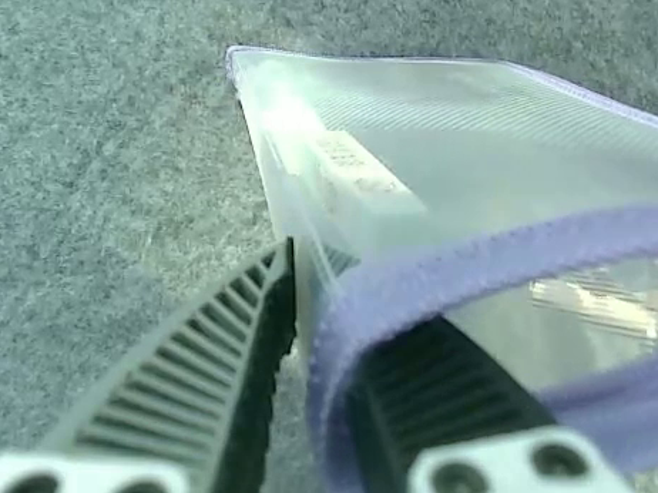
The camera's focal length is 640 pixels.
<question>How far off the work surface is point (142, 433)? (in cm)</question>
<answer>18.8</answer>
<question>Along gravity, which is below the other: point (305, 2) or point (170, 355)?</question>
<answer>point (305, 2)</answer>
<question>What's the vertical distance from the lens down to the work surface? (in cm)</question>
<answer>27.9</answer>
